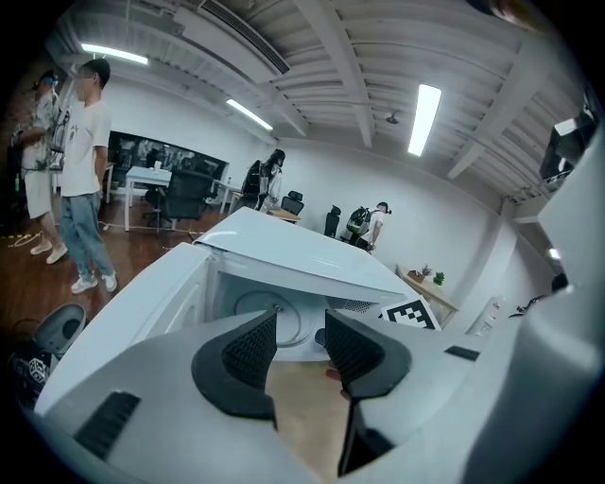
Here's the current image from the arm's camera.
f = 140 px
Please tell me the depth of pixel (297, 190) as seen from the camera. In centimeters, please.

Estimated at 348.1 centimeters.

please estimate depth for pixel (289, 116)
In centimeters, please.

About 254.9 centimeters.

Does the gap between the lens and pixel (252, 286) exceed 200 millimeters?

Yes

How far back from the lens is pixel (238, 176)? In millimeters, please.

About 3955 millimeters from the camera.

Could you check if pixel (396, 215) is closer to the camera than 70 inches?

No

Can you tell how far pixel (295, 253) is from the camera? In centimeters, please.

Depth: 21.5 centimeters.

